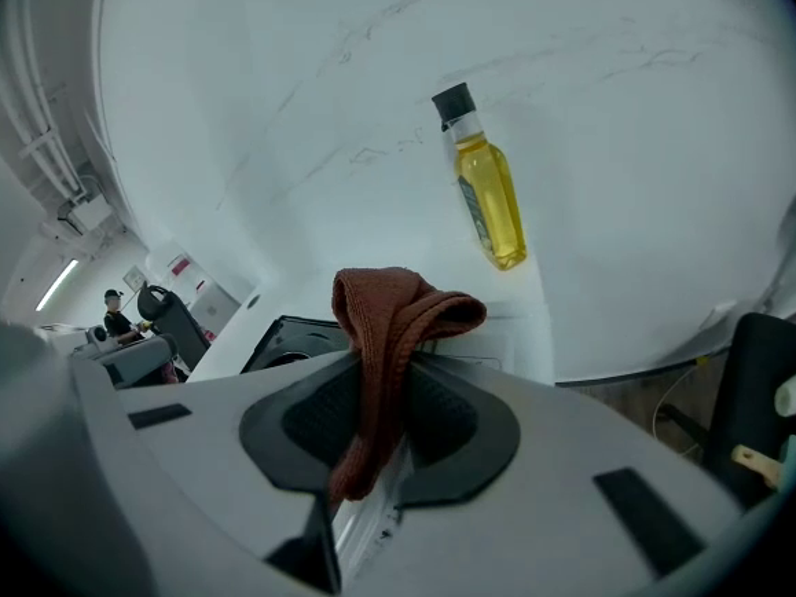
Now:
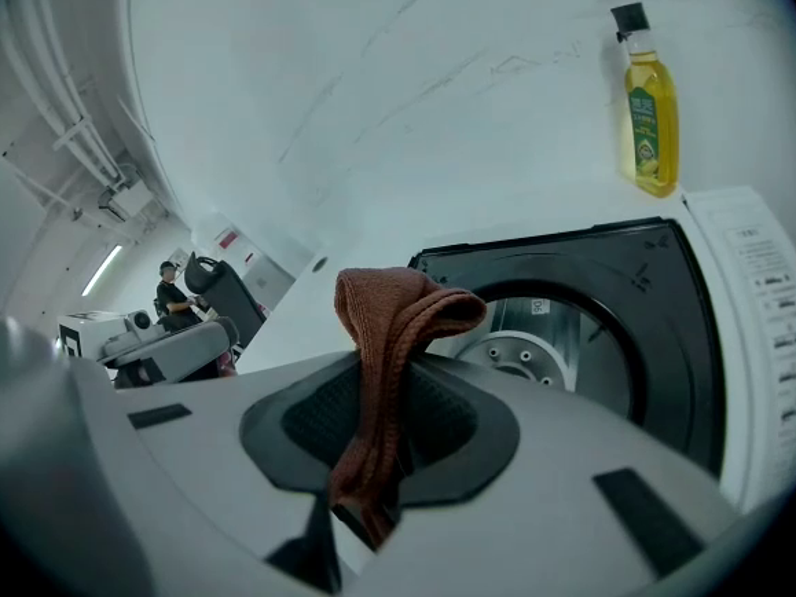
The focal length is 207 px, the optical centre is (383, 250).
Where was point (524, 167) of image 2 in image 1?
[391, 236]
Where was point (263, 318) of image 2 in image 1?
[207, 344]
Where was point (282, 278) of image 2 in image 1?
[231, 305]
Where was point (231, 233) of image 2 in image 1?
[184, 260]
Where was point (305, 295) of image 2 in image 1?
[238, 329]
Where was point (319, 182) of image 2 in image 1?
[248, 231]
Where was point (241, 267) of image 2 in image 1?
[191, 295]
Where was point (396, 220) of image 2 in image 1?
[310, 268]
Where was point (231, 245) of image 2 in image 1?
[183, 272]
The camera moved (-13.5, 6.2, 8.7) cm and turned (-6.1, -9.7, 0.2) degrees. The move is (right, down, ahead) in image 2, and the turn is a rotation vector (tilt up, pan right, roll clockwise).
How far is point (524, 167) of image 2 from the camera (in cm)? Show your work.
In image 1: (391, 236)
Lens distortion: too large to triangulate
Estimated depth ≈ 26.3 cm
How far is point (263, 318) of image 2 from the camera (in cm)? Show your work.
In image 1: (207, 344)
Lens distortion: too large to triangulate
Estimated depth ≈ 85.4 cm
